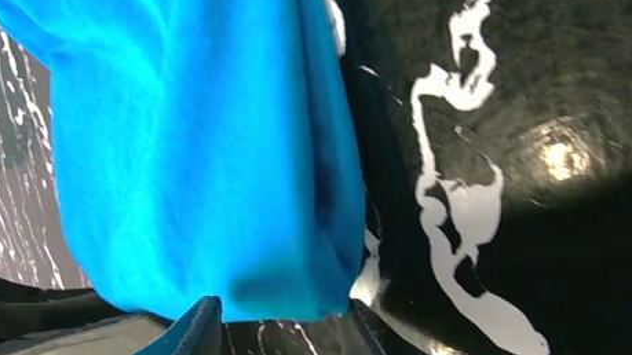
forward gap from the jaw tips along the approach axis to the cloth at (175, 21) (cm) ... 6.2
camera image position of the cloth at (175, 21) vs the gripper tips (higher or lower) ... higher
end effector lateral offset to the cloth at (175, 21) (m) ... left 0.029
